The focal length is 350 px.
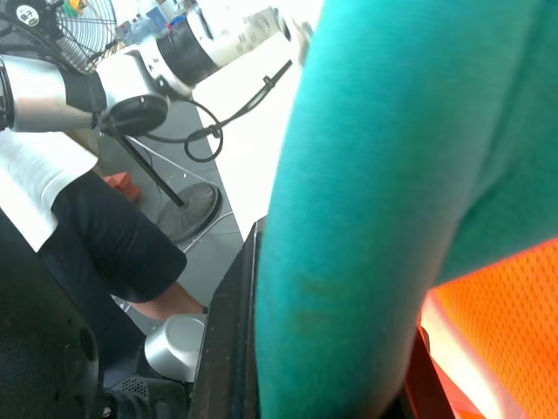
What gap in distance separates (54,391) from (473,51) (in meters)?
0.30

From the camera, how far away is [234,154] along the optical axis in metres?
0.47

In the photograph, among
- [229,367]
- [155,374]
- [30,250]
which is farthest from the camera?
[155,374]

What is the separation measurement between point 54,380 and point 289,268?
0.833ft

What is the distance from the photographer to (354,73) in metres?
0.06

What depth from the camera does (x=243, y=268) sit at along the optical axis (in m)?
0.08

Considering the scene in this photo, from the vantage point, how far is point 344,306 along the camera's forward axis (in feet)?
0.21

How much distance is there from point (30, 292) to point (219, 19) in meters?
0.26

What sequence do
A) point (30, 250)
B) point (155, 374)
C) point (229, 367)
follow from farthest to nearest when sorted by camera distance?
point (155, 374) > point (30, 250) > point (229, 367)

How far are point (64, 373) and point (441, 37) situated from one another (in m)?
0.30

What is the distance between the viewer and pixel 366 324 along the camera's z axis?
64 mm

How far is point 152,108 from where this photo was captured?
33.3 centimetres

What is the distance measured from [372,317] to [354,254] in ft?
0.04

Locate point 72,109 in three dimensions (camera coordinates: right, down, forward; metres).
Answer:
(-0.185, -0.091, 0.312)

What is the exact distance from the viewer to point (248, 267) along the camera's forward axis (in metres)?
0.08

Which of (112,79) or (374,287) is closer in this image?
(374,287)

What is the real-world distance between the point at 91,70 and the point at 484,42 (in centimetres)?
34.6

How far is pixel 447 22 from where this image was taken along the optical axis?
0.200ft

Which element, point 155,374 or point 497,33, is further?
point 155,374

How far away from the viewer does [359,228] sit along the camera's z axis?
6.4 cm

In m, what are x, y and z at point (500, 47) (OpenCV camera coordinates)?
(0.043, -0.031, 0.065)

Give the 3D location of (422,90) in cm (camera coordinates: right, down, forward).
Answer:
(2.7, -2.2, 6.2)

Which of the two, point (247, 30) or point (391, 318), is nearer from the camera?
point (391, 318)
